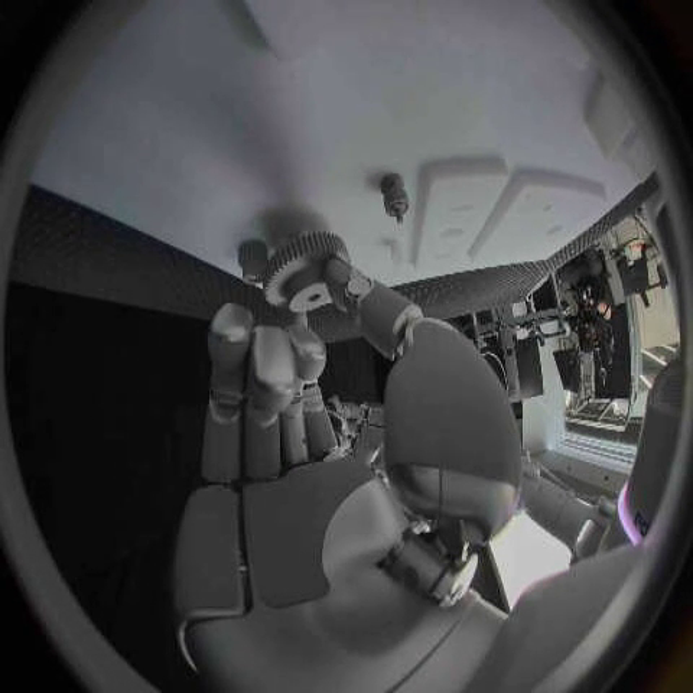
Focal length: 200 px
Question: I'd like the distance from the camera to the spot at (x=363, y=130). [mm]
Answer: 64

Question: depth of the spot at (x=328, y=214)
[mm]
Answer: 114

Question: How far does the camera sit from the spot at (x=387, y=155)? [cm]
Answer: 7.6

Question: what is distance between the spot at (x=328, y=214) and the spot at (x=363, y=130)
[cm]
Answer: 5.3

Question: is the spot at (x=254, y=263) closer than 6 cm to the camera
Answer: Nope

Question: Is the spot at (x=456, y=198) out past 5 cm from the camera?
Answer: Yep

